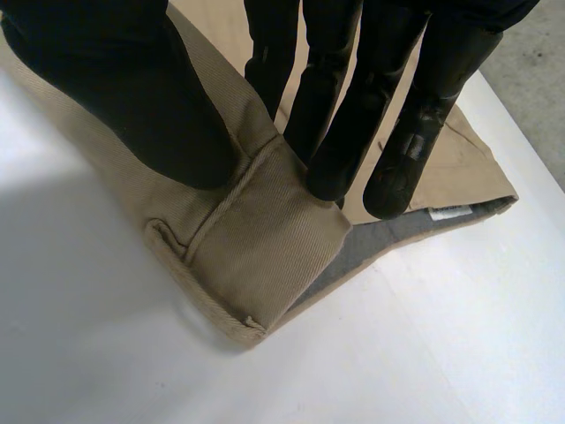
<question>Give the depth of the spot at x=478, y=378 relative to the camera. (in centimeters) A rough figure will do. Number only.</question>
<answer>23</answer>
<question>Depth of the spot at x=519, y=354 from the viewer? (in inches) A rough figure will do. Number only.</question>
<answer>11</answer>
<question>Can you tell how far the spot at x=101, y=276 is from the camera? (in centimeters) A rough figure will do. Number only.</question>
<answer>13</answer>
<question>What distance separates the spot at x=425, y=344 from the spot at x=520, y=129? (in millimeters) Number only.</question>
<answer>547</answer>
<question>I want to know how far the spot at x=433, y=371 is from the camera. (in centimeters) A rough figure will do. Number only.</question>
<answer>21</answer>
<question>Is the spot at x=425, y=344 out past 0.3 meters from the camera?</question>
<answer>no</answer>
